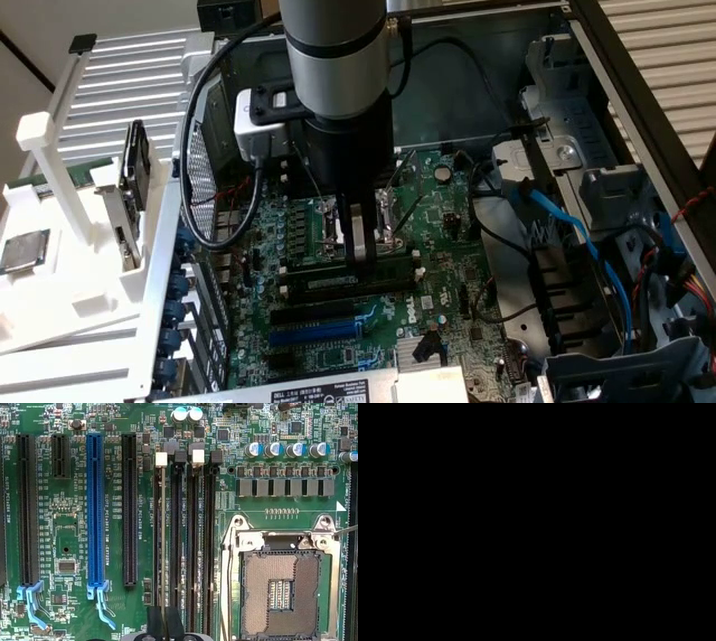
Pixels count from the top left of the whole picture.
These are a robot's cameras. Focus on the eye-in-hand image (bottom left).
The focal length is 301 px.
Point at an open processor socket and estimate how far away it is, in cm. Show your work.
Pixel: (281, 594)
Opposite edges: (221, 586), (338, 587)
Span in pixels = √((338 − 221)² + (587 − 586)²) = 117 px
Actual span ≈ 7.7 cm
Depth = focal length × actual span ÷ span in pixels = 301 × 7.7 ÷ 117 = 19.8 cm
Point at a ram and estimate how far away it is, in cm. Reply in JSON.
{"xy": [161, 546], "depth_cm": 18.6}
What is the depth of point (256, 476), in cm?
18.7
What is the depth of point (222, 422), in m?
0.185
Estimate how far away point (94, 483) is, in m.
0.178
